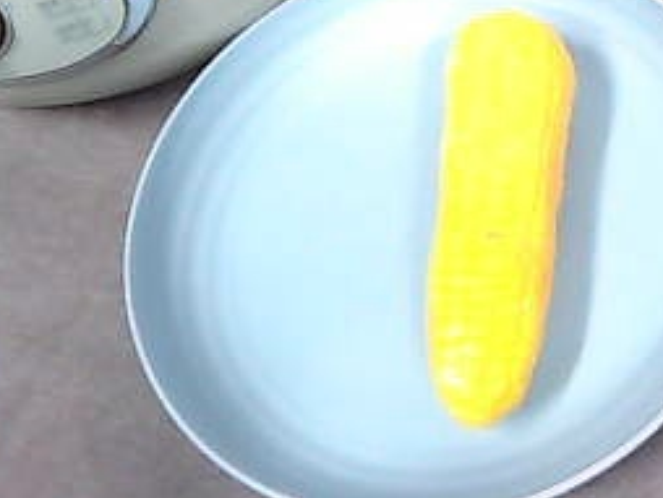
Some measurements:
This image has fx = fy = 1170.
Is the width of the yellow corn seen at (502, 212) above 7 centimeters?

no

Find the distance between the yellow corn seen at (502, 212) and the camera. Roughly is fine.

0.34 meters

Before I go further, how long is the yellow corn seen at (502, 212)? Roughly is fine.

0.13 meters

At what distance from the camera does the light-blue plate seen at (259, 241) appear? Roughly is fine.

0.39 meters

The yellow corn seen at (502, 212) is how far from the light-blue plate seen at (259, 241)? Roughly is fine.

0.10 meters

